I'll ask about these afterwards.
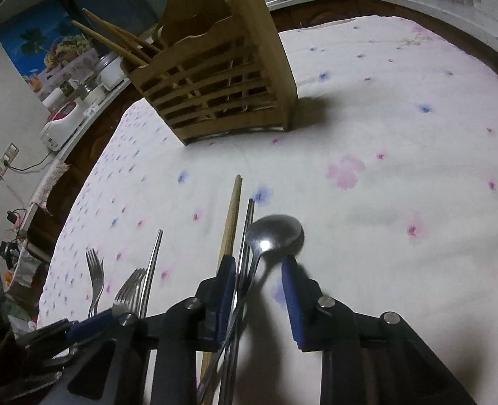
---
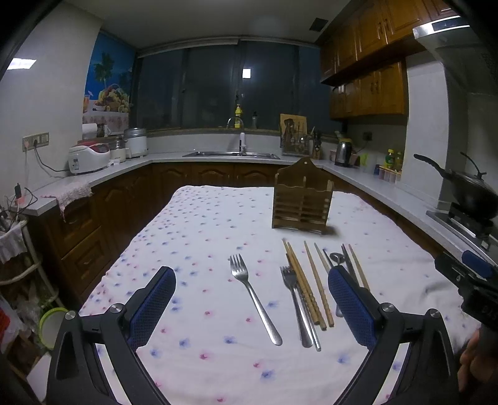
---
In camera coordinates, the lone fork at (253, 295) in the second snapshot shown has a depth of 28.2 cm.
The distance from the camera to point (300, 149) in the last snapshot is 180.1 cm.
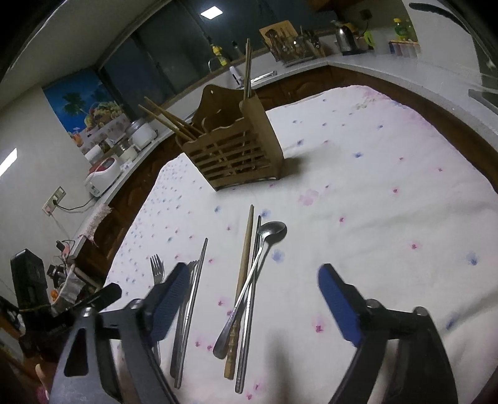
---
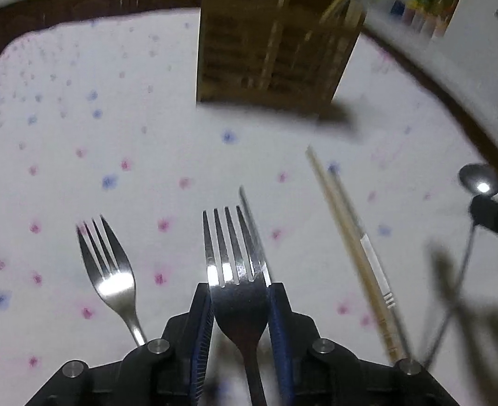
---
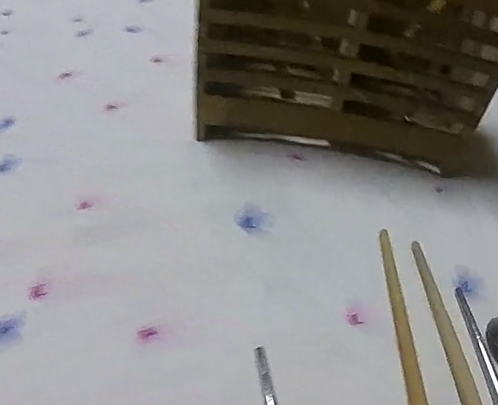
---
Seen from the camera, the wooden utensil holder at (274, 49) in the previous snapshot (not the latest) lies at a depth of 22.7 cm.
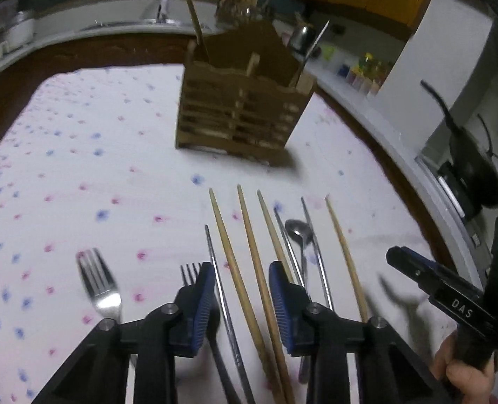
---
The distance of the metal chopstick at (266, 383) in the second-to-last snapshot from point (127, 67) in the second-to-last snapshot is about 21.9 cm.
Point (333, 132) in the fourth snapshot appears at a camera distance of 28.5 cm.
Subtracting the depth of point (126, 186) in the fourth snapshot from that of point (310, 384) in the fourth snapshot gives -13.4 cm.
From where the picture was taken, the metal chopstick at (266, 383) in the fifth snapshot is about 15.1 cm away.
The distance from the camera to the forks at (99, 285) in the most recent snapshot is 14.0 cm.
